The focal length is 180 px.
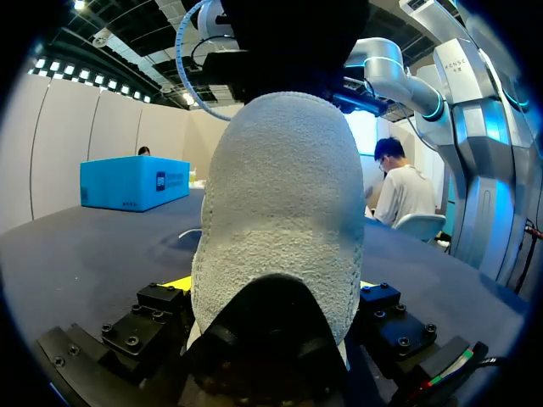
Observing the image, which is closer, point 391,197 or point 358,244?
point 358,244

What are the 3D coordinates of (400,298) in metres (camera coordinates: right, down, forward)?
(0.127, 0.089, 0.123)

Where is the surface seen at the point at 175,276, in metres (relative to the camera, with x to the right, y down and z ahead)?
(-0.093, 0.068, 0.150)

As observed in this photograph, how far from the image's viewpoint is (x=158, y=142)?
6.814 feet

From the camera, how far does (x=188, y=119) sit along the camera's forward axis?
92.35 inches

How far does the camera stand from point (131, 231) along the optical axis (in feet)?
0.78

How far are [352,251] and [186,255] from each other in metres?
0.19

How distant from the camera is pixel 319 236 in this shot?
66mm

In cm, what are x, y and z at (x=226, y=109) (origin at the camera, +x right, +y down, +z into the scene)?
(-63.5, -141.8, 227.1)

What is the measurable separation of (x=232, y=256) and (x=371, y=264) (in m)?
0.21

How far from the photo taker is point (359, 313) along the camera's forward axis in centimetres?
7.1

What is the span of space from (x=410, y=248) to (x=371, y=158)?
1.77m

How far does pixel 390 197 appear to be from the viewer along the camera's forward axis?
76.5cm

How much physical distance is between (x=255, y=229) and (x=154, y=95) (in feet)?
19.31

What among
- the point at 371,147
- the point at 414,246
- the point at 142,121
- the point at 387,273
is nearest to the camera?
the point at 387,273

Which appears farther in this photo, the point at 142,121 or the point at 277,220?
the point at 142,121

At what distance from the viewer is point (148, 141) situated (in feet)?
6.43

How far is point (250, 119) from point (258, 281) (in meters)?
0.07

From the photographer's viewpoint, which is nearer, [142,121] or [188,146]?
[142,121]

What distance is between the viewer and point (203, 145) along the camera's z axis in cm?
241.1

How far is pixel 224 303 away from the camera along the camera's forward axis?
0.204 feet

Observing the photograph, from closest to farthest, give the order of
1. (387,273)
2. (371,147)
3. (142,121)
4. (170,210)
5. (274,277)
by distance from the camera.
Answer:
(274,277) → (387,273) → (170,210) → (371,147) → (142,121)

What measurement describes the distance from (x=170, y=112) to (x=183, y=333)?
2894mm
